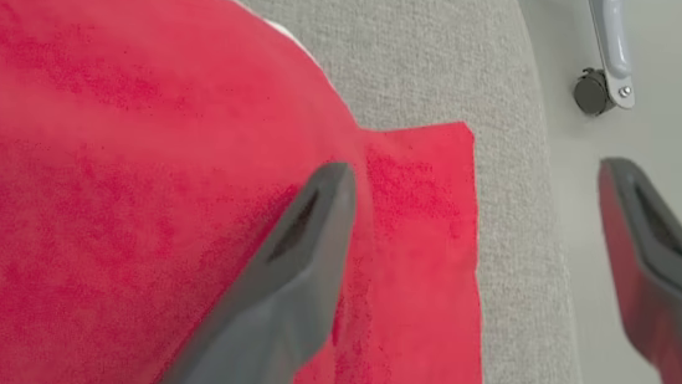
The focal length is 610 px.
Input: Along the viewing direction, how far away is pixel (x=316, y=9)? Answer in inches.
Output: About 10.3in
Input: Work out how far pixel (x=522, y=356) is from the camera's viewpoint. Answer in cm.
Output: About 24.3cm
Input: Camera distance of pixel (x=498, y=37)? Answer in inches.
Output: About 12.0in
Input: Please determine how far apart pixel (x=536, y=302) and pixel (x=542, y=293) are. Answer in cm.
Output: About 0.6cm
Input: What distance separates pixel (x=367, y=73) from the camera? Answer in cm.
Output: About 25.5cm
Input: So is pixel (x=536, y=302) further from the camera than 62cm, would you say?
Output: No
